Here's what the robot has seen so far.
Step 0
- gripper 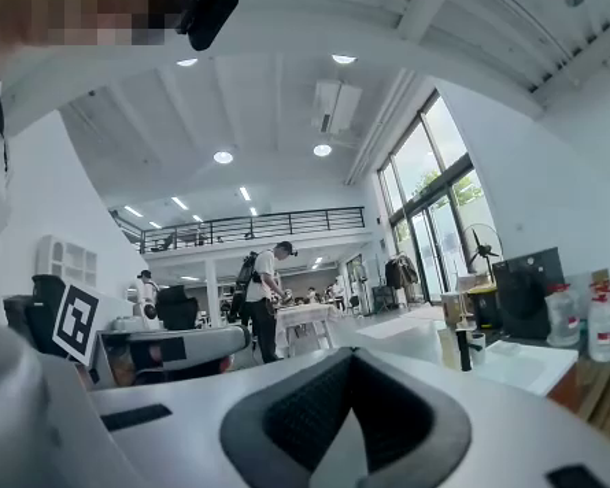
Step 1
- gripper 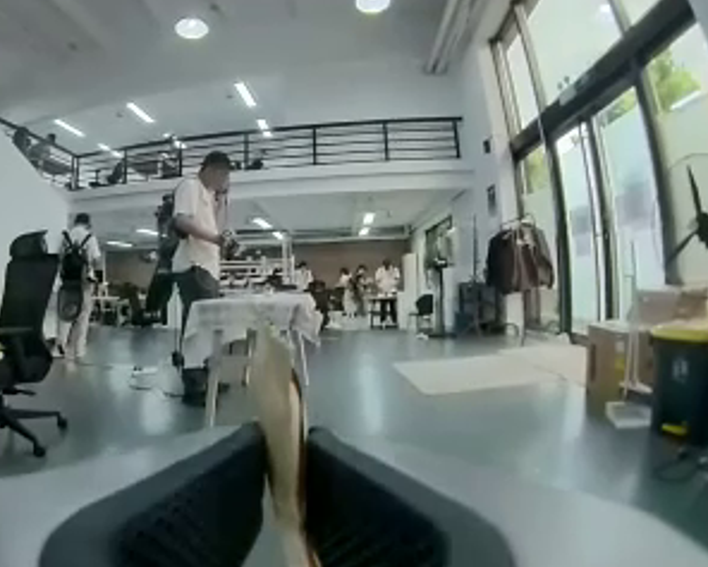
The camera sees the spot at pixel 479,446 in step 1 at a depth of 171 cm.
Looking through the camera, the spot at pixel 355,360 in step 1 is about 378 cm away.
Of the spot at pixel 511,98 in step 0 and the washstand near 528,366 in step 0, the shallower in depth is the washstand near 528,366 in step 0.
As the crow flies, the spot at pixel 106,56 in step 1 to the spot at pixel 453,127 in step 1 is 681 cm.
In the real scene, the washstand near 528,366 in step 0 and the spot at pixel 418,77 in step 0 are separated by 480 cm, point to point.
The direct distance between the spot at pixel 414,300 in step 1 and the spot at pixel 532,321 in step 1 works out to 245 cm.
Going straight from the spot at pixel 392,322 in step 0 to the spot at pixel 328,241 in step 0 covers 329 cm.
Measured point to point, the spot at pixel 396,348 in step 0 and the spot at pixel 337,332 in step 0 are 191 cm apart.
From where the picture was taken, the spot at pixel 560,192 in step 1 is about 375 cm away.
